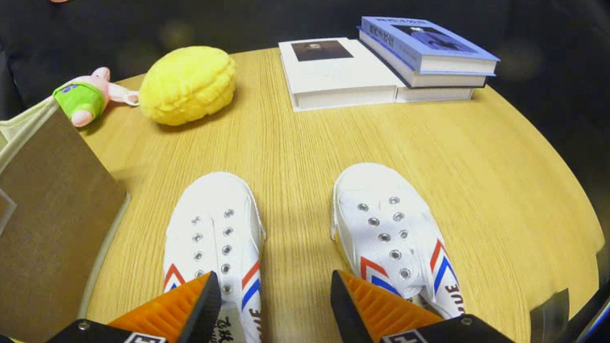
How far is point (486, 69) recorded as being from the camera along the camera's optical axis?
318mm

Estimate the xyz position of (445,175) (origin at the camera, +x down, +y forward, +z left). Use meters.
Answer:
(0.005, 0.263, -0.155)

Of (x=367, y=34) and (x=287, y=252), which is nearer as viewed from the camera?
(x=287, y=252)

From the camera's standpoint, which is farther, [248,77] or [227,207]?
[248,77]

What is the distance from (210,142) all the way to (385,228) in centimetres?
26.4

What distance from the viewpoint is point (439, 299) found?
0.132 meters

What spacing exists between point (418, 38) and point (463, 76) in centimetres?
9.8

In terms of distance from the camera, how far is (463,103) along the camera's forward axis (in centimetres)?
35.7

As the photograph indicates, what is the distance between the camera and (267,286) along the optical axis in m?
0.198

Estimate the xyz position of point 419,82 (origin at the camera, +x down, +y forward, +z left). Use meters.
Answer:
(-0.147, 0.343, -0.172)

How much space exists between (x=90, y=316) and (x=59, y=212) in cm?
13.0

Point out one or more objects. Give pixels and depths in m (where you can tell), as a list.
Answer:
- yellow plush toy (188, 85): 0.313 m
- table (479, 159): 0.273 m
- fabric storage box (27, 223)

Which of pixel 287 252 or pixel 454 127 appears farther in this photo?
pixel 454 127

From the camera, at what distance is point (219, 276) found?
0.516 feet

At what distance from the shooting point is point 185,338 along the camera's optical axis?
0.073 metres

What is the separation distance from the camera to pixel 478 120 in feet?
1.065

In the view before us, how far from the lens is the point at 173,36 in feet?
1.910

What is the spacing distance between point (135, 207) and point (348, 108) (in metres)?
0.322
